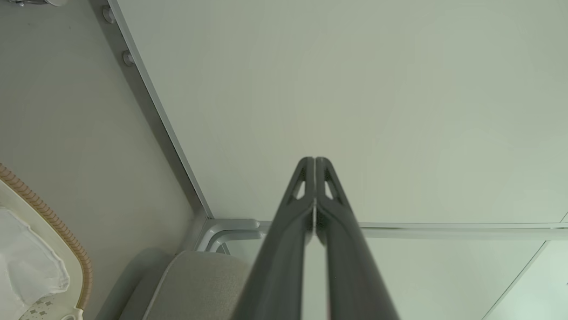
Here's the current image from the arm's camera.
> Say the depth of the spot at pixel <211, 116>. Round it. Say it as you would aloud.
sixty-seven centimetres
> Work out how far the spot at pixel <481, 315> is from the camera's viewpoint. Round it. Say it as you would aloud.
one hundred nine centimetres
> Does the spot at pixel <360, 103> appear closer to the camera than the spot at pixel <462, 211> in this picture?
yep
